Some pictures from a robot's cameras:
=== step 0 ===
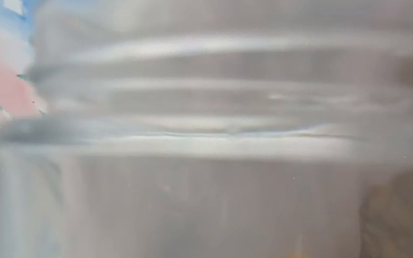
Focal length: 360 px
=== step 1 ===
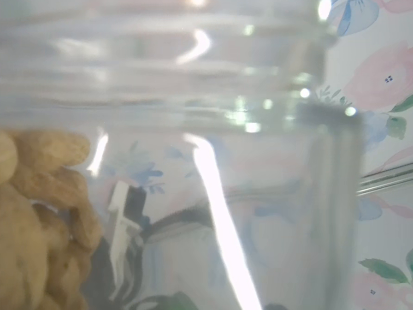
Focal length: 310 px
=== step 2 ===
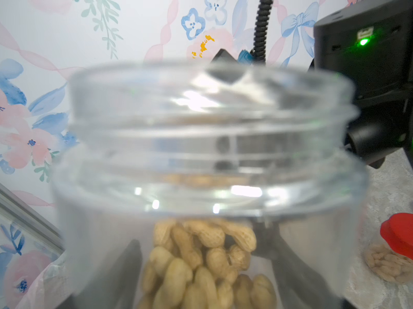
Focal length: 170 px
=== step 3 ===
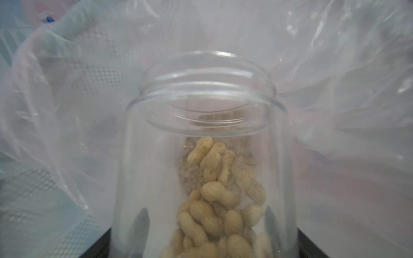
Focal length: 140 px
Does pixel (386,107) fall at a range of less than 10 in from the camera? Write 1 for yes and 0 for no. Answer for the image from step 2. 1
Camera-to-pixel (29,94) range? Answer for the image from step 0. 12.0 in.
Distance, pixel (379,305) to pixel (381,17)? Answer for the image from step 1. approx 21.7 in
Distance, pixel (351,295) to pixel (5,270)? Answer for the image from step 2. approx 29.7 in
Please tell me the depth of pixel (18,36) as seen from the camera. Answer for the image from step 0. I'd estimate 10.5 in.
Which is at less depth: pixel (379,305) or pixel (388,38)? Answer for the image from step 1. Pixel (388,38) is closest.
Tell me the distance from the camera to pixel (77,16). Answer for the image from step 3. The camera is 3.3 in from pixel (77,16).
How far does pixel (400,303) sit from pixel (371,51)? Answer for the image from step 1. Estimated: 19.5 in.
